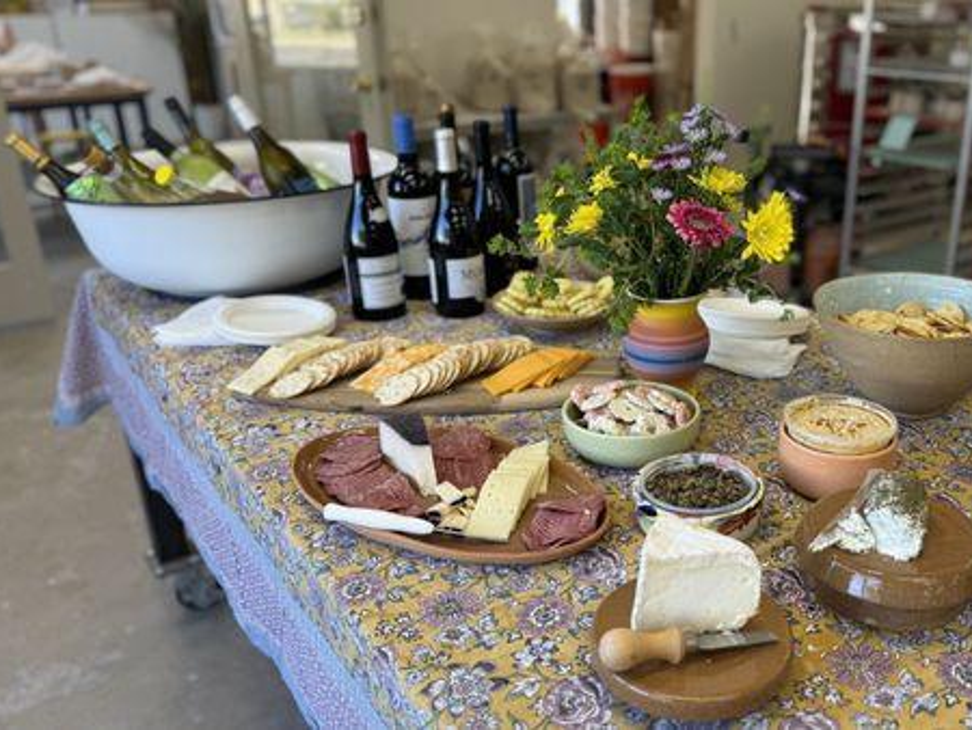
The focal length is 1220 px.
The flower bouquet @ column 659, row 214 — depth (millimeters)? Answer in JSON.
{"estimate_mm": 1484}
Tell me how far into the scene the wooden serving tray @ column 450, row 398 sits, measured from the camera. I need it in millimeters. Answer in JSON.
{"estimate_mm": 1631}
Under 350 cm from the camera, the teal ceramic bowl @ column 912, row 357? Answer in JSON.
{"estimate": true}
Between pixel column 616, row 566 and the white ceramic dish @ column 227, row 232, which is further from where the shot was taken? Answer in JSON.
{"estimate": "white ceramic dish @ column 227, row 232"}
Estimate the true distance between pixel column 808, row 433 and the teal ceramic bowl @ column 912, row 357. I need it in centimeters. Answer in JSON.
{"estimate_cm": 18.3}
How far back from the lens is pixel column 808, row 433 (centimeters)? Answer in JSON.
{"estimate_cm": 139.4}
